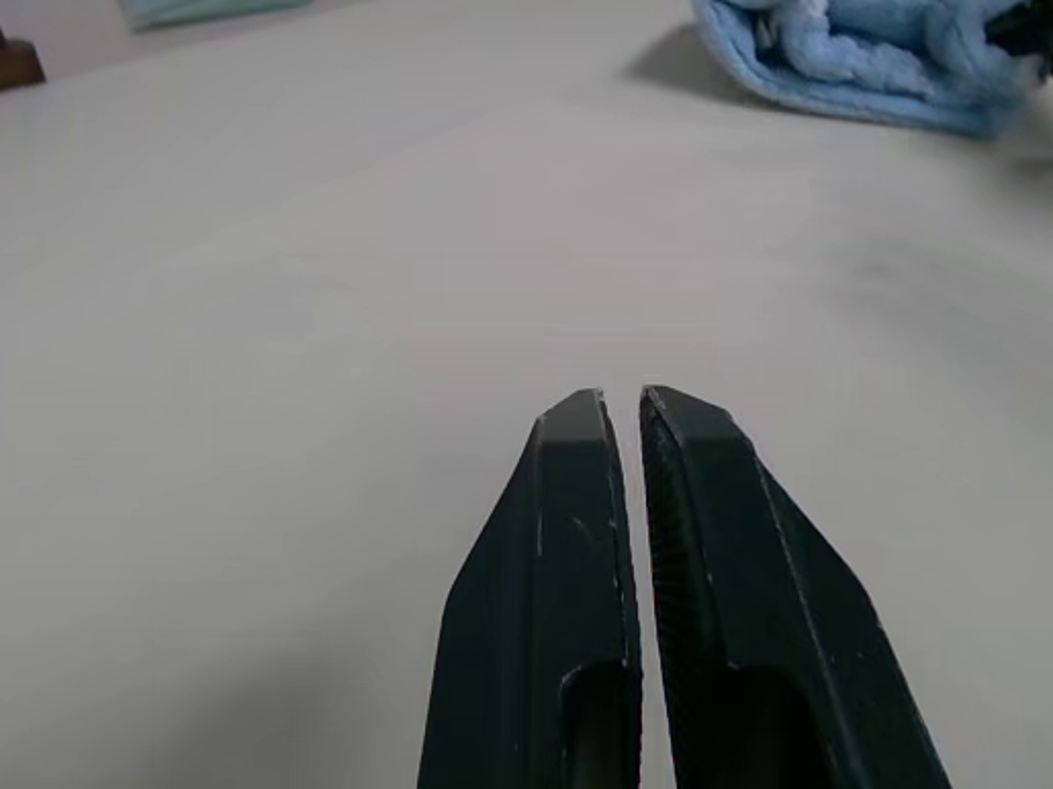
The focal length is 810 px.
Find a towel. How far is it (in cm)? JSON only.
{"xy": [845, 37], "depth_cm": 35.7}
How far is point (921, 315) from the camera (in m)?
0.233
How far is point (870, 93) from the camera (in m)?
0.354
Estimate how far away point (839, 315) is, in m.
0.232
